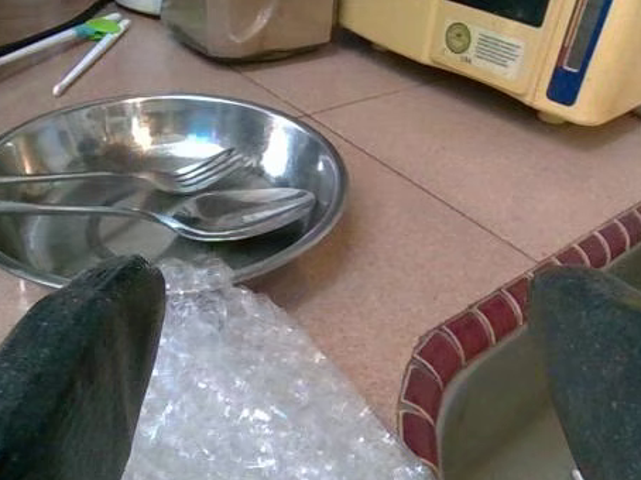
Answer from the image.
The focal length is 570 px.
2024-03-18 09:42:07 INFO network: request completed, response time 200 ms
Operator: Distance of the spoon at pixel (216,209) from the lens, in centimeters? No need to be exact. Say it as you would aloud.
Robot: Twenty-six centimetres
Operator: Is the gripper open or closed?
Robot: The gripper is open.
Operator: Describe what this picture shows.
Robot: A gripper is over a tiled counter with a metal plate holding a fork and a spoon, some bubble wrap, a cream-coloured appliance, and a basin edged with red tiles.
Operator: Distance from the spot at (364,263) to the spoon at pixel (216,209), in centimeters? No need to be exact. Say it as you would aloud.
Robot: Seven centimetres
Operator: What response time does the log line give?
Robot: The response time is 200 ms.
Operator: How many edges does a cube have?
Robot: A cube has 12 edges.
